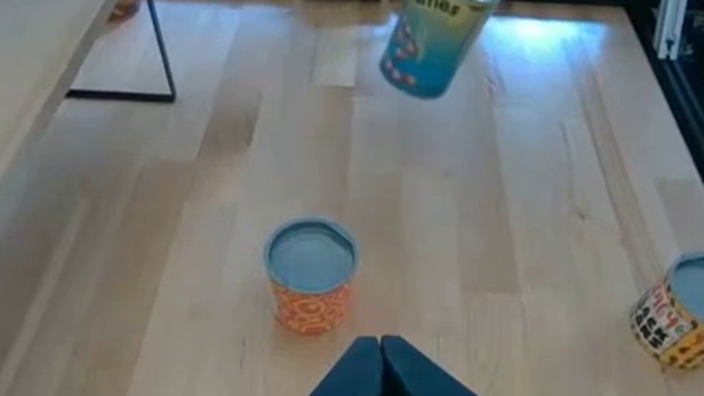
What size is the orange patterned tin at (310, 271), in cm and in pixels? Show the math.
Actual span ≈ 8.4 cm
Edge pixels: (310, 220), (310, 334)
Span in pixels = 334 − 220 = 114 px
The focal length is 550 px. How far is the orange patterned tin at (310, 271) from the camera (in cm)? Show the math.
Distance = focal length × actual span ÷ span in pixels = 550 × 8.4 ÷ 114 = 40.5 cm
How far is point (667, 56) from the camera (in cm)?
61.3
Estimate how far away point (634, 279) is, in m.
0.441
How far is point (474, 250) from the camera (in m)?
0.454
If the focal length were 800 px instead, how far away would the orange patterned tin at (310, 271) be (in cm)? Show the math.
Distance = focal length × actual span ÷ span in pixels = 800 × 8.4 ÷ 114 = 58.9 cm
